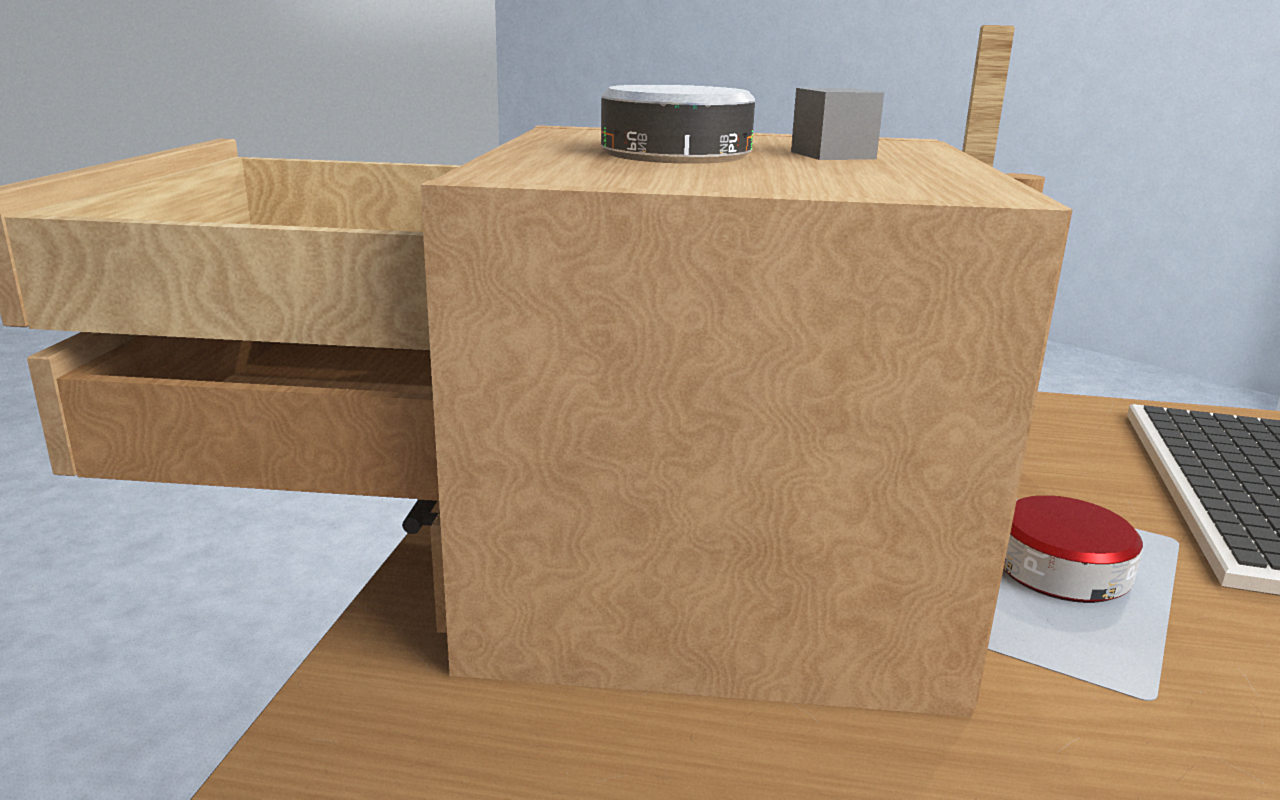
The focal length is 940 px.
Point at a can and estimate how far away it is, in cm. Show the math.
Pixel: (677, 123)
Opposite edges: (601, 124), (753, 124)
Size in the image = 753 - 601 = 152 px
Actual size ~ 8.1 cm
Depth = focal length * actual size / size in the image = 940 * 8.1 / 152 = 50.1 cm
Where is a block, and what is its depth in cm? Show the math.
Pixel: (837, 123)
Opposite edges: (793, 120), (879, 127)
Size in the image = sqrt((879 - 793)**2 + (127 - 120)**2) = 86 px
Actual size ~ 4.8 cm
Depth = focal length * actual size / size in the image = 940 * 4.8 / 86 = 52.5 cm
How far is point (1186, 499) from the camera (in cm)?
69.3
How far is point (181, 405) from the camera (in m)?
0.482
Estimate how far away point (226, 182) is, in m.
0.639
